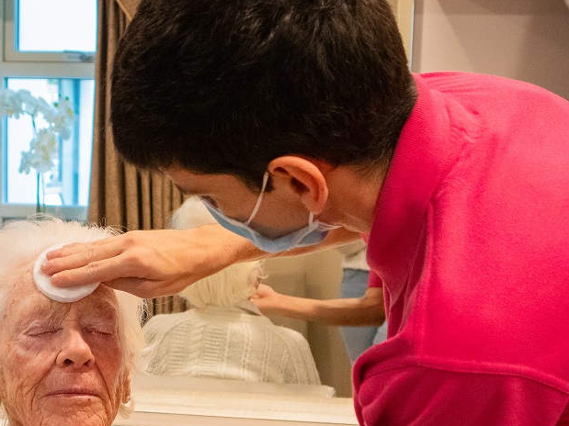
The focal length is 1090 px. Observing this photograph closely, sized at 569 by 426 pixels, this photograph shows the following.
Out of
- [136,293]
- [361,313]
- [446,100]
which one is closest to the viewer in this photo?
[446,100]

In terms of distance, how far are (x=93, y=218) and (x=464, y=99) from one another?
1.51 metres

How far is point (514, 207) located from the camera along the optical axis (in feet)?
3.52

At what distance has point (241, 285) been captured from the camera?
2.54 m

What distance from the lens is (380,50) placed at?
3.45 ft

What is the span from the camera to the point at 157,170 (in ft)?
3.59

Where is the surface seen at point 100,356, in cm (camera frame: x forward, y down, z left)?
(164, 22, 28)

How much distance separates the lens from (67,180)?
8.57 ft

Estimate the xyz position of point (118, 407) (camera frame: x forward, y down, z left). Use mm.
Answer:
(1718, 310, 265)

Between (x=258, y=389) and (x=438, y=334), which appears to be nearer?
(x=438, y=334)

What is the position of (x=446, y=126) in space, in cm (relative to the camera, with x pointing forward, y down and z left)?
(112, -8, -16)

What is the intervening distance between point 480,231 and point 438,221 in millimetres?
42

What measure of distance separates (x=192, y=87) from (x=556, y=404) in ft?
1.45

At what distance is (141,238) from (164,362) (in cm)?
106

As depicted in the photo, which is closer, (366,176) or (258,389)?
(366,176)

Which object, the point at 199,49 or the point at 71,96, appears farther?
the point at 71,96

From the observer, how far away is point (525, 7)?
104 inches

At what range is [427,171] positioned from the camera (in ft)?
3.59

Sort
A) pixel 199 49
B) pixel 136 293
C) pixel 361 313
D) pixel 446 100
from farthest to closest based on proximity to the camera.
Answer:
pixel 361 313 > pixel 136 293 > pixel 446 100 > pixel 199 49

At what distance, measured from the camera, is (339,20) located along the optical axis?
102 centimetres

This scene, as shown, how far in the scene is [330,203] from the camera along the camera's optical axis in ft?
3.69

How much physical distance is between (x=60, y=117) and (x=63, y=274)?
1103mm

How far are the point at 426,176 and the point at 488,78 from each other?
11.3 inches
